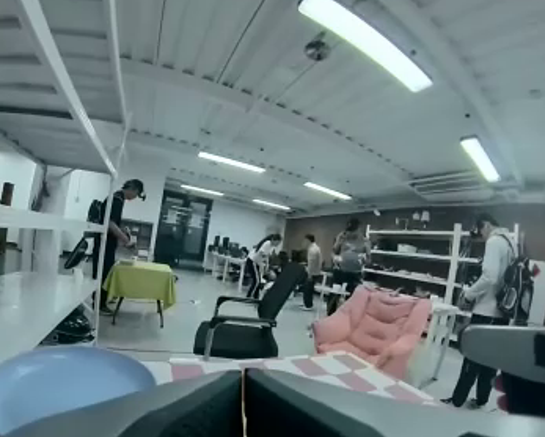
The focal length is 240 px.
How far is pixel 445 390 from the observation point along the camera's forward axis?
66.65 inches

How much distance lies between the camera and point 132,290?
2.04 metres

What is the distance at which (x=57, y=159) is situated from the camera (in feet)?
4.00

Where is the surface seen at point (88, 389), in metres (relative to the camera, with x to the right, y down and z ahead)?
(-0.275, 0.251, 0.234)

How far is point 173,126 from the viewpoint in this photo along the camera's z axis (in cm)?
370.9

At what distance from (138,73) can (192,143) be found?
7.112 ft

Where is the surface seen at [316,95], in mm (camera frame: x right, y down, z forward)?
(531, -1452, 2708)

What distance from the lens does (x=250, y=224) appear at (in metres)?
5.04

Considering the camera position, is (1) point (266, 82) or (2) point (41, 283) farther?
(1) point (266, 82)

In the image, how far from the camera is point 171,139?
4.19 metres

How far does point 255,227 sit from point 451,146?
378.3 centimetres

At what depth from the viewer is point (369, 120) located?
9.869ft

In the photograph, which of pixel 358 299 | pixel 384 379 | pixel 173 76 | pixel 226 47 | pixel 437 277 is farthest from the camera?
pixel 437 277

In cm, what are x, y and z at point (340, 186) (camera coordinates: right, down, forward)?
(148.2, -72.3, 523.9)

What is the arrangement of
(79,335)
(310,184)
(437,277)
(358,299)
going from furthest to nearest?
(310,184)
(437,277)
(358,299)
(79,335)

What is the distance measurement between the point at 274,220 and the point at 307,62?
137.68 inches

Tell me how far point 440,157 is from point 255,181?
336.8 centimetres

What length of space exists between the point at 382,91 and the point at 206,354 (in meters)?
2.94

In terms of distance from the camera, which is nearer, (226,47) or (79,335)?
(79,335)

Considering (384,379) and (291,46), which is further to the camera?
(291,46)

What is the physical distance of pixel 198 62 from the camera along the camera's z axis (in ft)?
7.57

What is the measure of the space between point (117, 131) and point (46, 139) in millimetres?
3082

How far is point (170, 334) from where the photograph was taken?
211.3 cm
